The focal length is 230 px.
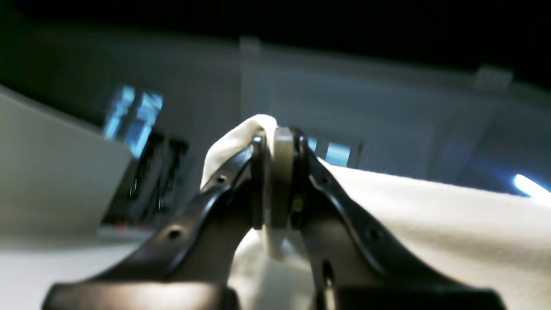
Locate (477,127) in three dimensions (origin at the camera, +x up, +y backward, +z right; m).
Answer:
(0.213, -1.625, 1.385)

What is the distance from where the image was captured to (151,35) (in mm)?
1970

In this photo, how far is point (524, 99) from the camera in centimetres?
156.1

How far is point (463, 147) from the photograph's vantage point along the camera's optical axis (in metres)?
1.656

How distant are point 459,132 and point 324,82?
1.026 metres

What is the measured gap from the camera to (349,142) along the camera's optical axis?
69.93 inches

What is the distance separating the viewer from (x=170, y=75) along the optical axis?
1998mm

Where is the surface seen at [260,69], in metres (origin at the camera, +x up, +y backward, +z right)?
(0.689, -1.830, -0.156)

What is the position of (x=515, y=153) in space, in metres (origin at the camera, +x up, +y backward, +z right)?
(0.028, -1.615, 1.649)

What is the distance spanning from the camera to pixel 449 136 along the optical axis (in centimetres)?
166.0

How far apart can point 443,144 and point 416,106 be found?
13.33 inches

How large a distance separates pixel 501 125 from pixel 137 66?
286.7 centimetres

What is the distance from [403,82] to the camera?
65.45 inches

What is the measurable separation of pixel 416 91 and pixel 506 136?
0.689m

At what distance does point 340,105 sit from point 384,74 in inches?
14.61

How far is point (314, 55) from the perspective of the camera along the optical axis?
1739 millimetres

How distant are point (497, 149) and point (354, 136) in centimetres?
98.8

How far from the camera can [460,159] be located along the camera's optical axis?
166.8 centimetres
